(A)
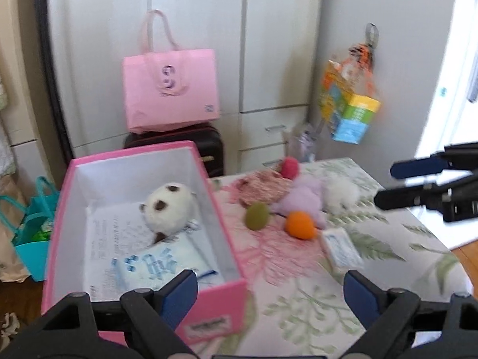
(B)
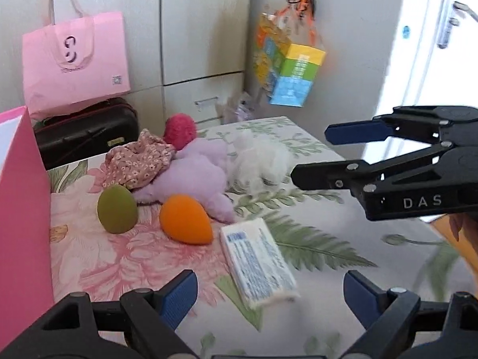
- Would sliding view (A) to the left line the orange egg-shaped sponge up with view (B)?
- yes
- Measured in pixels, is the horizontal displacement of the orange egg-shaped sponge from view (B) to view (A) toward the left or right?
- right
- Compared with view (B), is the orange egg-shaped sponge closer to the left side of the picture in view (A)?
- no
